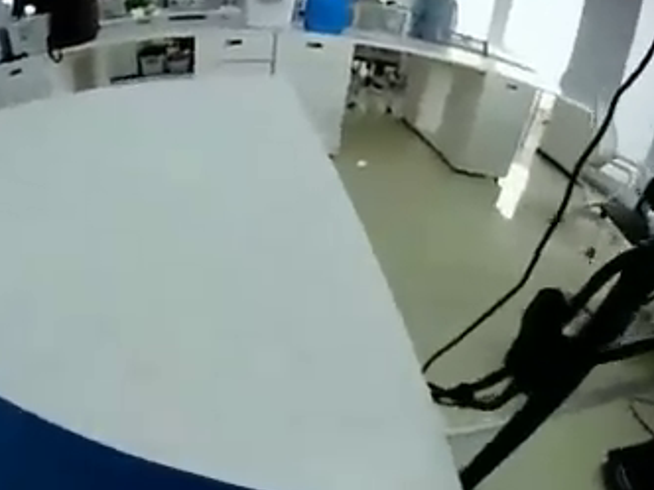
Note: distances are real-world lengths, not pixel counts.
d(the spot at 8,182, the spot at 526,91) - 276 cm.
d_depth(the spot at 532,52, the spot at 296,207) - 322 cm.
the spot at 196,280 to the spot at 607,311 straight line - 36 cm.
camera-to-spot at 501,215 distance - 232 cm.
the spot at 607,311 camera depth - 33 cm.
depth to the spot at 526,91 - 239 cm.
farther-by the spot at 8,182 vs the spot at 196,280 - 15 cm.
